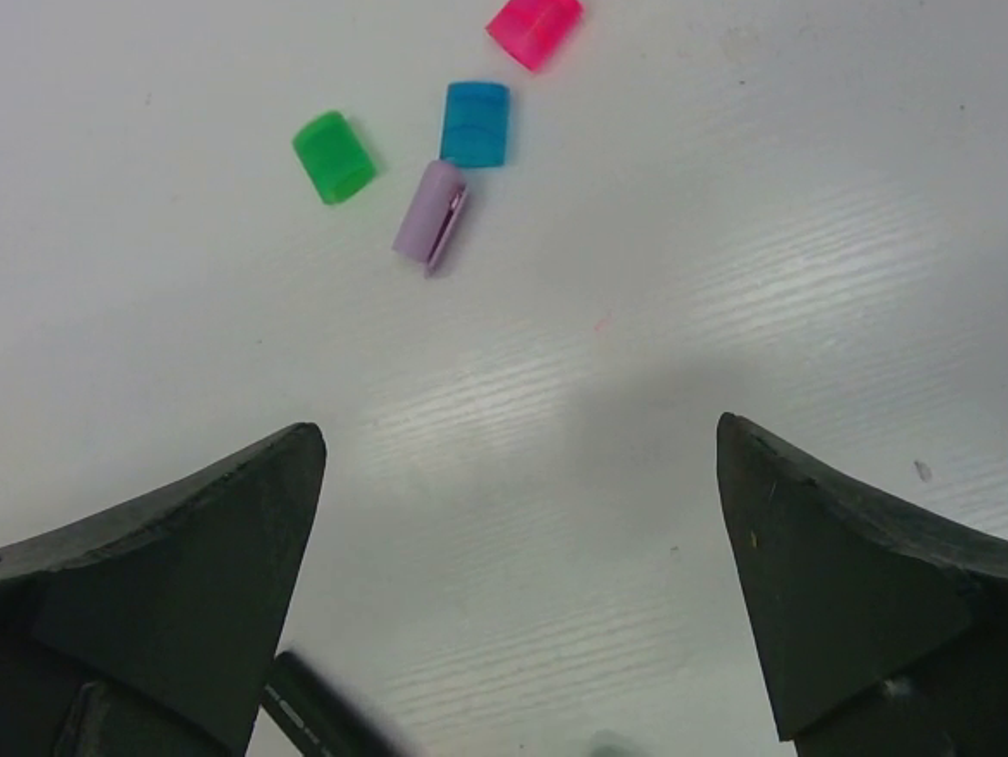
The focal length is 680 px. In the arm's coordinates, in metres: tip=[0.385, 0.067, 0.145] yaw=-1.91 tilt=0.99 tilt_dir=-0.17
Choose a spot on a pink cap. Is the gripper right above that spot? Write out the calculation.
Pink cap: at (540, 16)
Spot straight below the gripper: (606, 424)
Offset right in the image ≈ -0.018 m
Offset up in the image ≈ 0.156 m
Image right, in the arm's axes = (cos(yaw), sin(yaw)) = (cos(-1.91), sin(-1.91)) = (-0.333, -0.943)
Image up, in the arm's axes = (-sin(yaw), cos(yaw)) = (0.943, -0.333)
Move = offset right × image right + offset up × image up = -0.018 × (-0.333, -0.943) + 0.156 × (0.943, -0.333) = (0.153, -0.035) m
Target = tip + move = (0.385, 0.067) + (0.153, -0.035) = (0.538, 0.032) m
Length of the move = √(0.153² + (-0.035)²) = 0.157 m
Lined up (within 0.02 m)? 0.157 ≥ 0.02, so no
